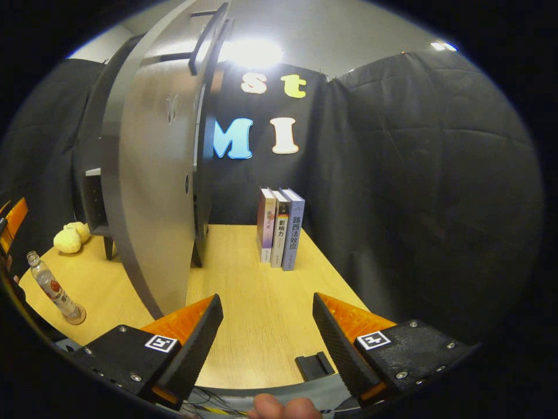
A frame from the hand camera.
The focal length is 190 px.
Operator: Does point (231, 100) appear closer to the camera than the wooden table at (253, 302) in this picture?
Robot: no
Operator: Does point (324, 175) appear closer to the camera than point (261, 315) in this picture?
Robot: no
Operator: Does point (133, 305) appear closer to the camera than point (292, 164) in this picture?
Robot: yes
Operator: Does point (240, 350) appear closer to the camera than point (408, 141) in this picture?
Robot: yes
